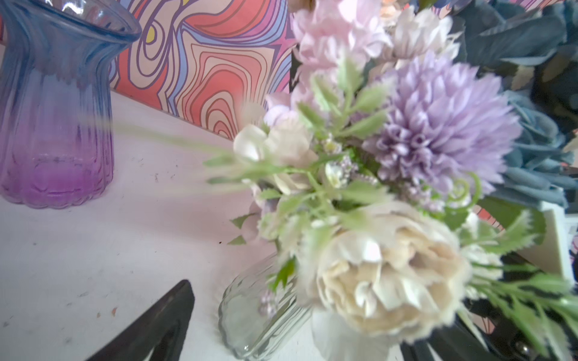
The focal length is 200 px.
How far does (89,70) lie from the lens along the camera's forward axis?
0.601 ft

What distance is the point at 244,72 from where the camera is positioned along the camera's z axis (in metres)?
0.523

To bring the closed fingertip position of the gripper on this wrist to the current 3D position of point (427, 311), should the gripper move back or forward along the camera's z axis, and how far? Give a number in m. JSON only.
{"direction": "back", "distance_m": 0.043}

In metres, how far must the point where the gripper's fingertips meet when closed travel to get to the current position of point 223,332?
0.231

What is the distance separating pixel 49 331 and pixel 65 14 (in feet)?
0.822

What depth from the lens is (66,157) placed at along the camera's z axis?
8.43 inches

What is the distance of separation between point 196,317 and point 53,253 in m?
0.168

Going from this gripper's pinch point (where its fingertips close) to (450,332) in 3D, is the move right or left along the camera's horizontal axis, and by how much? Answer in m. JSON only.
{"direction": "right", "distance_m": 0.050}

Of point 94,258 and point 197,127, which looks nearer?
point 94,258

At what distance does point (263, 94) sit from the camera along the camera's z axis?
1.868 ft

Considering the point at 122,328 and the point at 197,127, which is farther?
the point at 197,127

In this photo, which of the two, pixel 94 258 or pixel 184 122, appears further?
pixel 184 122

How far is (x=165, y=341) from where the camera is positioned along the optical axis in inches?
3.18

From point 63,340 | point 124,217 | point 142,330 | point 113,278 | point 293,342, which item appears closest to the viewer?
point 142,330

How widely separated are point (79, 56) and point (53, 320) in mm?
227

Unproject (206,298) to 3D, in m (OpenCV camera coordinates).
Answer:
(-0.114, 0.156, 0.277)

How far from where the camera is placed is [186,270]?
11.23 inches

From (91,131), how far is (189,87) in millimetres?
337

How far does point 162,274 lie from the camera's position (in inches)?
10.44

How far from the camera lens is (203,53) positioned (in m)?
0.474

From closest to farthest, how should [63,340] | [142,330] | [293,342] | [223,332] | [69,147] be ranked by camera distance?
[142,330] → [63,340] → [69,147] → [223,332] → [293,342]

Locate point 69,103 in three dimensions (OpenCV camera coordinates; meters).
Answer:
(-0.206, -0.065, 0.189)

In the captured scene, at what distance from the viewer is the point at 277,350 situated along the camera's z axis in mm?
285

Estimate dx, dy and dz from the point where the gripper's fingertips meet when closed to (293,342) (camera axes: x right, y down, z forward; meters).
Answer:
(0.006, 0.184, 0.211)

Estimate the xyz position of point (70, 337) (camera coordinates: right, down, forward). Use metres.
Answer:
(-0.205, 0.140, 0.189)

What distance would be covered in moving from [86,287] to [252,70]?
1.634 feet

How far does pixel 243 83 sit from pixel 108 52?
1.259 feet
